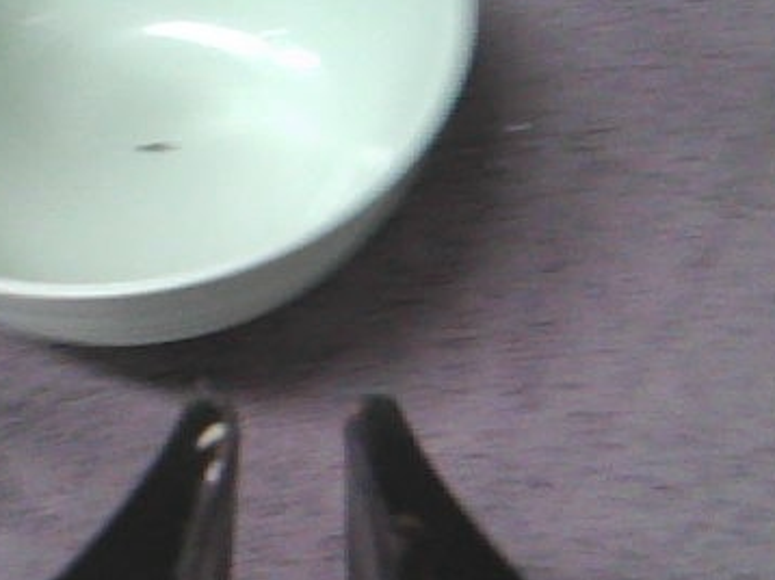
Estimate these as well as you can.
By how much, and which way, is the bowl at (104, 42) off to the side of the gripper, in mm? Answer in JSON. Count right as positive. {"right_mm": -64}
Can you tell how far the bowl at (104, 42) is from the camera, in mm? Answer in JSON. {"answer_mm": 378}
